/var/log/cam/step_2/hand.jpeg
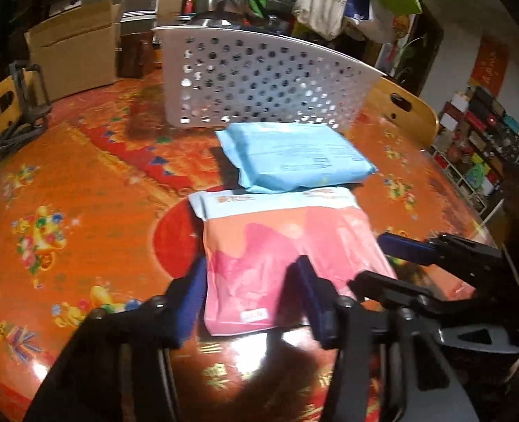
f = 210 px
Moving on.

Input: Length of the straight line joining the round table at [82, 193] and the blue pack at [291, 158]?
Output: About 19.2 centimetres.
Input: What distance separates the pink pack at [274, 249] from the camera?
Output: About 13.0 centimetres.
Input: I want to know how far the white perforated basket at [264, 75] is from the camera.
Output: About 18.6 centimetres.
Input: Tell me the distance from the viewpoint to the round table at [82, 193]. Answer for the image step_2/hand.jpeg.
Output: About 14.4 centimetres.
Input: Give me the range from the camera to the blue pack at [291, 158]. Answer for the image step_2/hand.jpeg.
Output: About 17.6 centimetres.
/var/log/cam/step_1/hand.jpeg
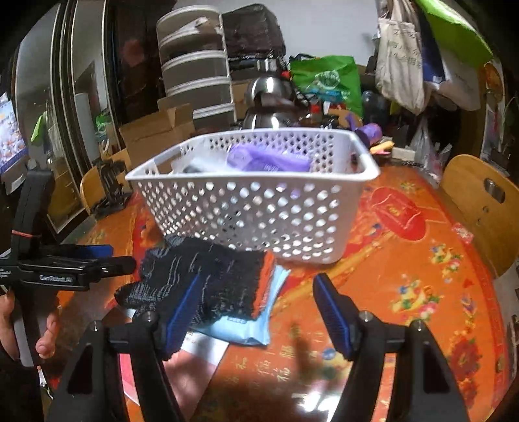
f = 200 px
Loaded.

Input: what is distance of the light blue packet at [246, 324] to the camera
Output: About 15.1 centimetres.
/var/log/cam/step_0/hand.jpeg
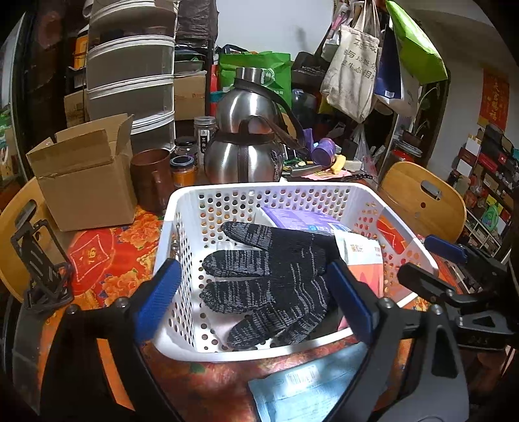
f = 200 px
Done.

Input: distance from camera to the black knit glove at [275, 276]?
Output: About 18.0 centimetres.
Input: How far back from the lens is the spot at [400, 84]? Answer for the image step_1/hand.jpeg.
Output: About 46.2 centimetres.
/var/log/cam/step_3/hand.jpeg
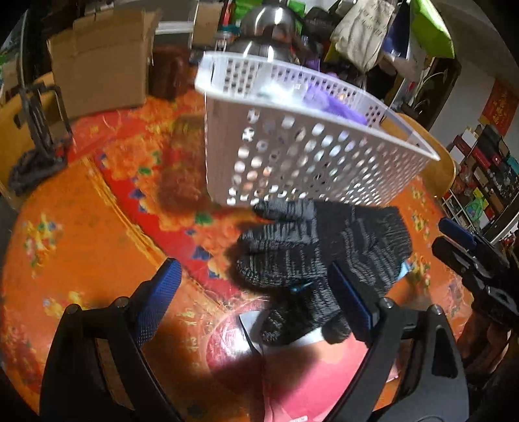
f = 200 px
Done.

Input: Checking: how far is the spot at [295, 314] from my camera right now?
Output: About 11.8 centimetres.
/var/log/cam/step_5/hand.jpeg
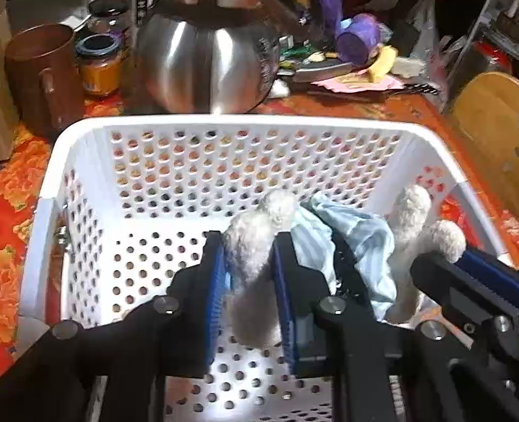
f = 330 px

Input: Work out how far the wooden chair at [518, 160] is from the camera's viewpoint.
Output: About 59.5 centimetres.
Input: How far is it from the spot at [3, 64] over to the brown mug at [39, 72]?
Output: About 6.1 centimetres.
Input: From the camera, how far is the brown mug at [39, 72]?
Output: About 26.1 centimetres.
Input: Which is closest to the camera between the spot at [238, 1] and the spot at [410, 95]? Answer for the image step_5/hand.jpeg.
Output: The spot at [238, 1].
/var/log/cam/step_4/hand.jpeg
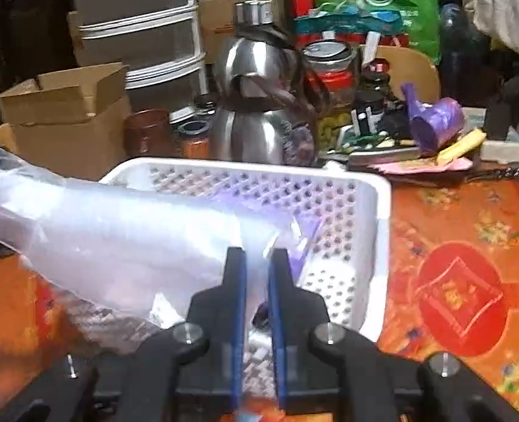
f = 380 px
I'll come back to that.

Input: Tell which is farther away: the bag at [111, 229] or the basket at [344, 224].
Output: The basket.
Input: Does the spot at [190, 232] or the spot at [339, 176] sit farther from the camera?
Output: The spot at [339, 176].
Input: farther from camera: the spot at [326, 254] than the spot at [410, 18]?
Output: No.
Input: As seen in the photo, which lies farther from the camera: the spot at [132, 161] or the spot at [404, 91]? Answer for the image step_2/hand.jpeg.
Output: The spot at [404, 91].
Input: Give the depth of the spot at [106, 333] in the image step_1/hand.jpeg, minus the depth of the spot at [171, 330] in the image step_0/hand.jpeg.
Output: -6.2 centimetres.
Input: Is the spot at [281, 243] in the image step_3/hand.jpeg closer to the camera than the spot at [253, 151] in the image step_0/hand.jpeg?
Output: Yes.
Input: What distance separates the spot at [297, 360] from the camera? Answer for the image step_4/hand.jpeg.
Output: About 7.8 centimetres.
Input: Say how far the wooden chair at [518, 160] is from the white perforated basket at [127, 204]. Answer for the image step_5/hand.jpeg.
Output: About 79.9 centimetres.
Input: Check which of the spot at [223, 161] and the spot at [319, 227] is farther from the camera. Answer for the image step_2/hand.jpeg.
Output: The spot at [223, 161].
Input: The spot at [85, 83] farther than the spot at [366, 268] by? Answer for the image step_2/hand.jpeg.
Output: About 14.0 centimetres.
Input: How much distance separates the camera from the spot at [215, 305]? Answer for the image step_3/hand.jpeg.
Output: About 14.4 centimetres.
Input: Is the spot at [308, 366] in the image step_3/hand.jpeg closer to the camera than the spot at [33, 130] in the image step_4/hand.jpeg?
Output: Yes.
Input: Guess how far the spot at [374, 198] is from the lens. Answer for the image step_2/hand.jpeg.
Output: About 22.2 centimetres.
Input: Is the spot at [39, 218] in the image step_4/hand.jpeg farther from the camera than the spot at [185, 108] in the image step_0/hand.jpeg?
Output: No.
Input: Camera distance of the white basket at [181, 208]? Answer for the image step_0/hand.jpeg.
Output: About 24.1 centimetres.
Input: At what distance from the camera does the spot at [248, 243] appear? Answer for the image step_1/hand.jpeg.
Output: About 22.7 centimetres.
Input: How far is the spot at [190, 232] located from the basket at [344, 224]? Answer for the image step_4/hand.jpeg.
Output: About 27.1 centimetres.
